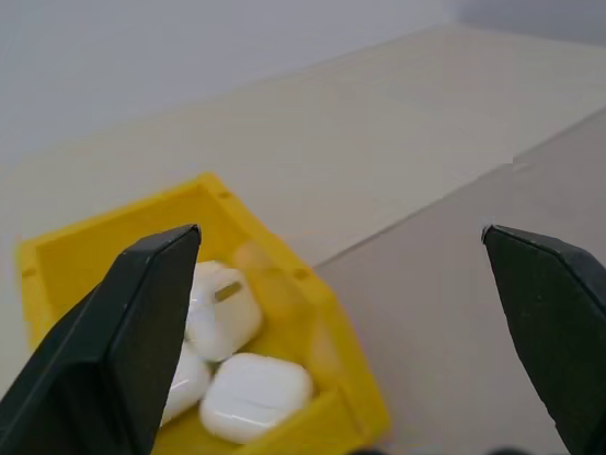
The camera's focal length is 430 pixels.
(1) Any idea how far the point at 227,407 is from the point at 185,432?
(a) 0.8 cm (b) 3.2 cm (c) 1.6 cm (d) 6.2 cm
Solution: b
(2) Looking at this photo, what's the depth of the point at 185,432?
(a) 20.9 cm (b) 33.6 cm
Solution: a
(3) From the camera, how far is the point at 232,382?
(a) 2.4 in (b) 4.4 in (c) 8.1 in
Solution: c
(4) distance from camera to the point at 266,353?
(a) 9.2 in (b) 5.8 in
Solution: a
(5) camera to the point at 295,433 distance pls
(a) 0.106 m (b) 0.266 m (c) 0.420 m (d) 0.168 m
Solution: d
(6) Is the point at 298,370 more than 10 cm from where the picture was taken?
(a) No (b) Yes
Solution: b
